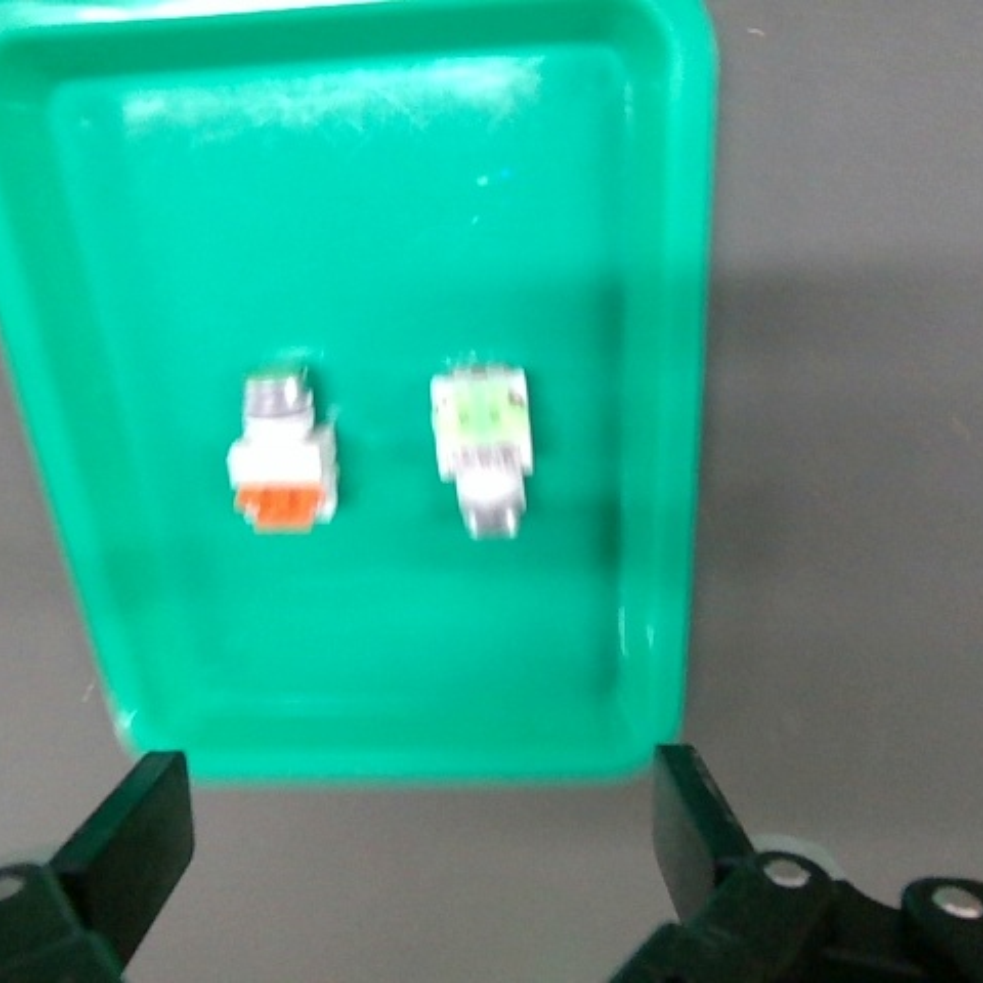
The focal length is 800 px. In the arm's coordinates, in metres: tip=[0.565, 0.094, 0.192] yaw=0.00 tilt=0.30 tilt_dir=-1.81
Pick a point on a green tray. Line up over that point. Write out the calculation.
Green tray: pixel (383, 193)
Going straight down, the gripper lands at: (478, 499)
Offset right in the image ≈ -0.035 m
Offset up in the image ≈ 0.116 m
Image right, in the arm's axes = (cos(yaw), sin(yaw)) = (cos(0.00), sin(0.00)) = (1.000, 0.000)
Image up, in the arm's axes = (-sin(yaw), cos(yaw)) = (0.000, 1.000)
Move = offset right · image right + offset up · image up = -0.035 · (1.000, 0.000) + 0.116 · (0.000, 1.000) = (-0.035, 0.116) m
New position = tip + move = (0.565, 0.094) + (-0.035, 0.116) = (0.530, 0.210) m
Length of the move = √((-0.035)² + 0.116²) = 0.121 m
Lined up to begin with (within 0.02 m)? 0.121 ≥ 0.02, so no
